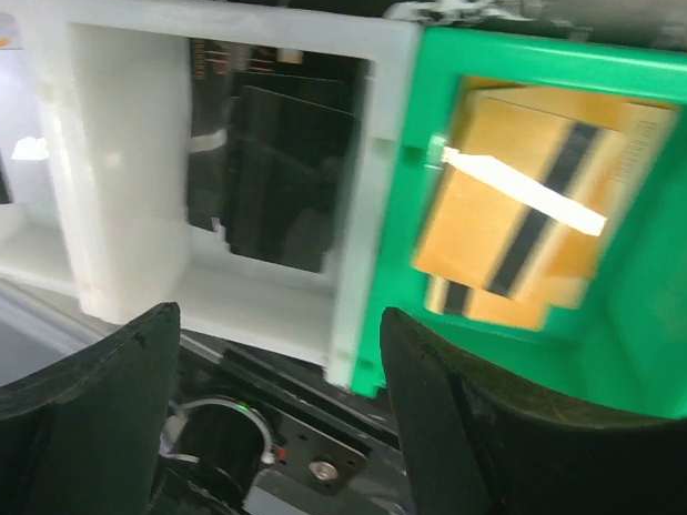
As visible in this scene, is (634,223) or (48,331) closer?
(634,223)

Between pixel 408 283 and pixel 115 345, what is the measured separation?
6.67 inches

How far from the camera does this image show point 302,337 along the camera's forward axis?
0.25 meters

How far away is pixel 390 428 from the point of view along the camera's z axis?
33.4cm

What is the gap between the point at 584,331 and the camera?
24.8cm

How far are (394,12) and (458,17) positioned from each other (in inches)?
0.99

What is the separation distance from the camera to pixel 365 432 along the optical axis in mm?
342

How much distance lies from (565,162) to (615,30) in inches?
1.95

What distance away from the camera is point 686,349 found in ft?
0.59

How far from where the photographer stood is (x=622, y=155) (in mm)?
198

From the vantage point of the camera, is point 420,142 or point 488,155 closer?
point 420,142

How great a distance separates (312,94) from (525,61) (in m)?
0.10

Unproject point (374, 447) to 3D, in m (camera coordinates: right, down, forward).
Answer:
(0.022, 0.137, 0.350)

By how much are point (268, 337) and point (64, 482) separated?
0.589 feet

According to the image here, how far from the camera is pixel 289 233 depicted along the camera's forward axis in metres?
0.24

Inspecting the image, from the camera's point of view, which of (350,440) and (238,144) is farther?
(350,440)

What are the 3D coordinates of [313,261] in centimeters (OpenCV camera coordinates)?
(-1.6, 0.2, 25.0)

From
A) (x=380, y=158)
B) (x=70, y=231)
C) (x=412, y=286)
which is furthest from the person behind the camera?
(x=412, y=286)

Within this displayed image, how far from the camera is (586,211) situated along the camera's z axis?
0.693 ft

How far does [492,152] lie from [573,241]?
0.06 metres

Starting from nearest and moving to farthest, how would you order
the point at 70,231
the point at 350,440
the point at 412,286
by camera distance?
the point at 70,231 → the point at 412,286 → the point at 350,440

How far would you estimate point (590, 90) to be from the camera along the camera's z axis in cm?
12.8

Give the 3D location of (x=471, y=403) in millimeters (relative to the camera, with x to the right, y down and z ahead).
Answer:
(21, 24, 82)
